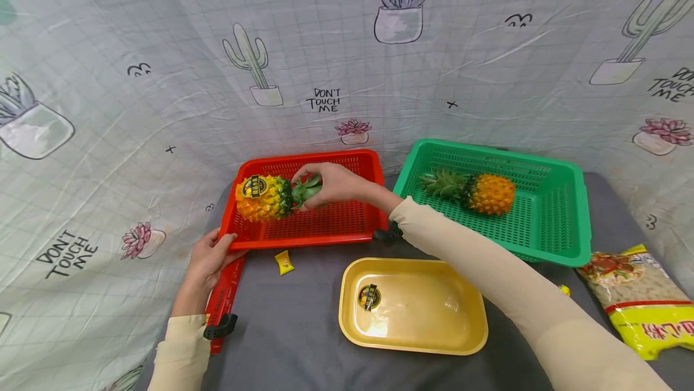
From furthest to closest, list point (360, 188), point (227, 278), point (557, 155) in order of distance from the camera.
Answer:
point (557, 155) → point (227, 278) → point (360, 188)

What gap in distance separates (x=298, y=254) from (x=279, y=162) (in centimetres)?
26.5

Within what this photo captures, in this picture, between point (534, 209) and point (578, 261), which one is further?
point (534, 209)

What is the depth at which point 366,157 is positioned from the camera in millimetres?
620

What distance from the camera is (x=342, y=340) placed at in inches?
18.58

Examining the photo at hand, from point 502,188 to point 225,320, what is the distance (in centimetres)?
60.9

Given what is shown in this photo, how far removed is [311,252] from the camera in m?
0.58

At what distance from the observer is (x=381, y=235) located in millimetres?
413

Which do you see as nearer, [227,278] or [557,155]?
[227,278]

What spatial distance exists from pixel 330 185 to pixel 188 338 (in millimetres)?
343

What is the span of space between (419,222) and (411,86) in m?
0.32

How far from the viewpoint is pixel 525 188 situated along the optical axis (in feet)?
2.07

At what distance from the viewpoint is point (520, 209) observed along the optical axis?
59.8 centimetres

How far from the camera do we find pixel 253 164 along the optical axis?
649 millimetres

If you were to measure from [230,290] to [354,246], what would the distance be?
0.28 m

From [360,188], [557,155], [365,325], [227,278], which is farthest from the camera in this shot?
[557,155]

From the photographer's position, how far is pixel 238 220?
0.58 meters

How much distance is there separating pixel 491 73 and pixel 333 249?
1.643 ft

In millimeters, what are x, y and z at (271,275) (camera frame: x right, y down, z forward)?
(-175, 191, 567)

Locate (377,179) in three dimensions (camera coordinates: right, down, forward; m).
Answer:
(0.062, -0.046, 0.575)

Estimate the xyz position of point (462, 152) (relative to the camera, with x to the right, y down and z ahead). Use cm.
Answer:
(28.0, -12.4, 63.2)

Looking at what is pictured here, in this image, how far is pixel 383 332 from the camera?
47.9 cm

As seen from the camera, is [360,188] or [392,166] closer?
[360,188]
